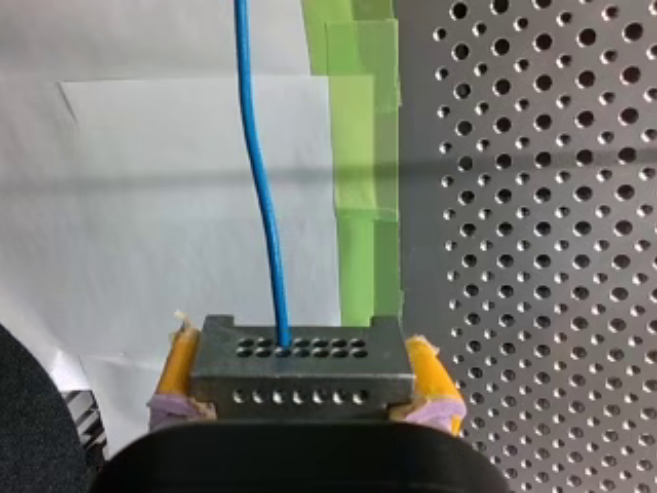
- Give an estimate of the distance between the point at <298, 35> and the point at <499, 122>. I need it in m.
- 0.122 meters.
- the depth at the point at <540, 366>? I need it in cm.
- 39.2 centimeters.
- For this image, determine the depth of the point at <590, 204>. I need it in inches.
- 13.5 inches.
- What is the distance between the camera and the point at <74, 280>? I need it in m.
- 0.509 meters.
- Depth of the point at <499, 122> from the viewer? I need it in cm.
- 34.5 centimeters.
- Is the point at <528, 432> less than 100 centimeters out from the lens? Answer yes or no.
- Yes.
